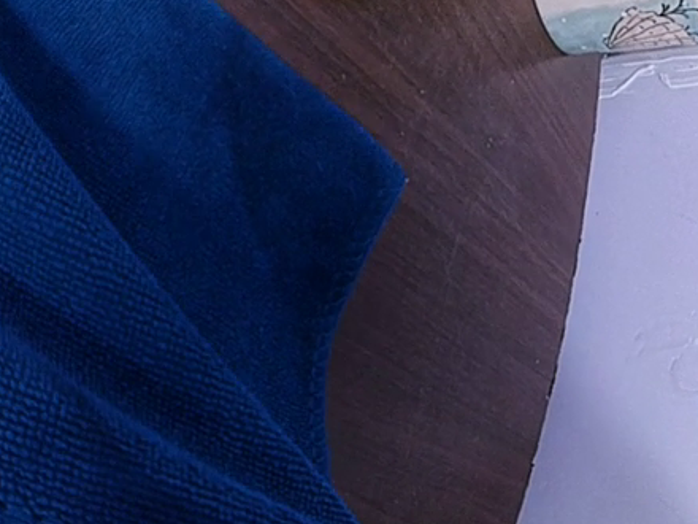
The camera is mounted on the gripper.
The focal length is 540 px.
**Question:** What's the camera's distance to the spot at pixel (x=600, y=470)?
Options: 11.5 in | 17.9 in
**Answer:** 11.5 in

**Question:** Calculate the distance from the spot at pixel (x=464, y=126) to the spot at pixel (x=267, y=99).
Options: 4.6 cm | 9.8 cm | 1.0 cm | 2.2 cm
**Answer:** 9.8 cm

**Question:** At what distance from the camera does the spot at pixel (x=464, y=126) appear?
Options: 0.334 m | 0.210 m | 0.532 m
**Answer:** 0.210 m

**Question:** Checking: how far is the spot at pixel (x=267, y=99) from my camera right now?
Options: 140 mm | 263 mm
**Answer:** 140 mm

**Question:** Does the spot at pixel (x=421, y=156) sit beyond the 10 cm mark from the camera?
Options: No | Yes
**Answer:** Yes

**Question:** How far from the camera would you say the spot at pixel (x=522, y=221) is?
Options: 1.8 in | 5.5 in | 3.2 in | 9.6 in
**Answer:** 9.6 in

